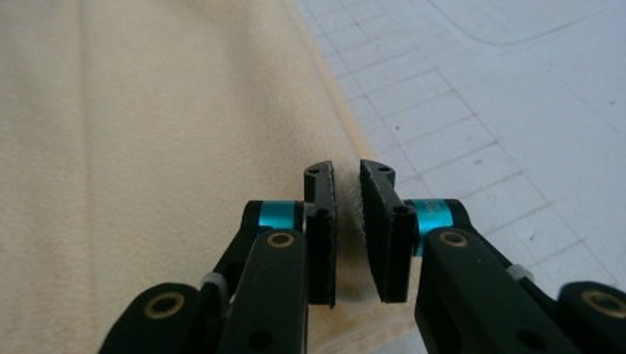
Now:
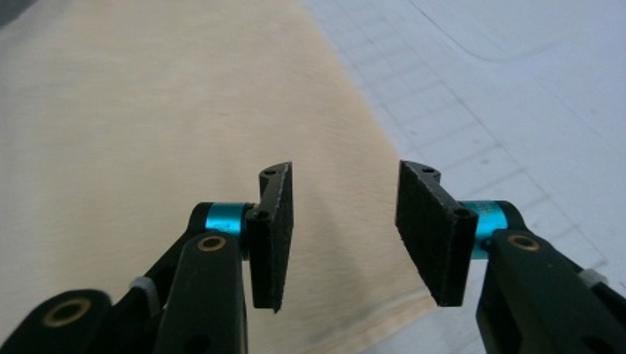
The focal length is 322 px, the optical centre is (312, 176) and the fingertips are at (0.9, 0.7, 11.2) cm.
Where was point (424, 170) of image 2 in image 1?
[379, 168]
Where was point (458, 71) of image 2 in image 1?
[454, 57]
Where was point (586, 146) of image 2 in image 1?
[600, 144]
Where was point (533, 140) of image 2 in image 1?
[537, 137]
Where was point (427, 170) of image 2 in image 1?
[382, 168]
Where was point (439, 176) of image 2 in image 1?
[393, 174]
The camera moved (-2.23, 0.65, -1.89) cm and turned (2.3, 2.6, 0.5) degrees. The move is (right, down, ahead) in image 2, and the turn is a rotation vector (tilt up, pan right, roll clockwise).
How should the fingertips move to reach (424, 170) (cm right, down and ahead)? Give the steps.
In image 1: (379, 168)
Lens distortion: small
Corrected for the turn = (379, 168) rotated by (-2.3, -2.6, -0.5) degrees = (364, 180)
Disparity in x = 364 − 424 = -60 px
Pixels from centre = 364 − 312 = 52 px
Depth = (focal length × move right − pixels from centre × move ahead) / disparity = (322 × (-2.23) − 52 × (-1.89)) / (-60) = (-718.06 − (-98.28)) / (-60) = -619.78 / (-60) = 10.3 cm
Right of the camera = (x − centre x) × depth / focal length = (424 − 312) × 10.3 / 322 = 3.6 cm
Down from the camera = (y − centre y) × depth / focal length = (170 − 176) × 10.3 / 322 = -0.2 cm
Offset = (right, down, depth) − fingertips = (3.6, -0.2, 10.3) − (0.9, 0.7, 11.2) = (2.7, -0.9, -0.9) cm
Would closing now pinch that exact spot? maybe
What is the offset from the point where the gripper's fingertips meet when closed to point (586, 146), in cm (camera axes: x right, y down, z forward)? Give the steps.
In image 1: (600, 144)
Lens distortion: small
Corrected for the turn = (600, 144) rotated by (-2.3, -2.6, -0.5) degrees = (574, 156)
Disparity in x = 574 − 586 = -12 px
Pixels from centre = 574 − 312 = 262 px
Depth = (focal length × move right − pixels from centre × move ahead) / disparity = (322 × (-2.23) − 262 × (-1.89)) / (-12) = (-718.06 − (-495.18)) / (-12) = -222.88 / (-12) = 18.6 cm
Right of the camera ≈ 16.0 cm
Down from the camera ≈ -1.7 cm
Offset = (right, down, depth) − fingertips = (16.0, -1.7, 18.6) − (0.9, 0.7, 11.2) = (15.1, -2.4, 7.4) cm
Would closing now pinch that exact spot? no
